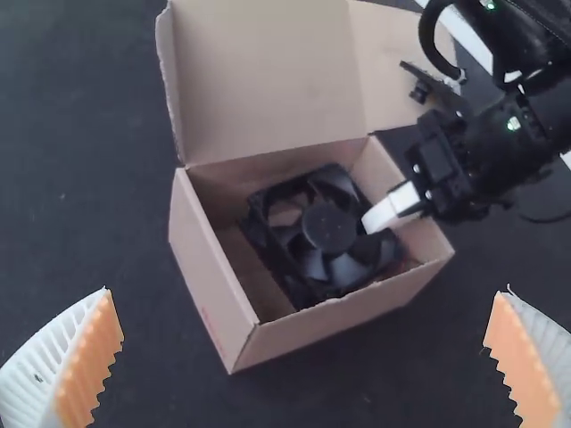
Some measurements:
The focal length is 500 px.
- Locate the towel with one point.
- This photo doesn't show any towel.
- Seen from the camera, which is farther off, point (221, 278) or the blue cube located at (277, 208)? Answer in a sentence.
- I can't answer that: there isn't a blue cube in the photo.
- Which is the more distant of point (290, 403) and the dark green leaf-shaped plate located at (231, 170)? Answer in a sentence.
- I'd need a view that shows the dark green leaf-shaped plate, and this one doesn't.
- How far into the scene is the black cooling fan located at (320, 234), counting from the camera? Use millimeters. Answer in a sentence.
- The camera sees the black cooling fan located at (320, 234) at a depth of 351 mm.
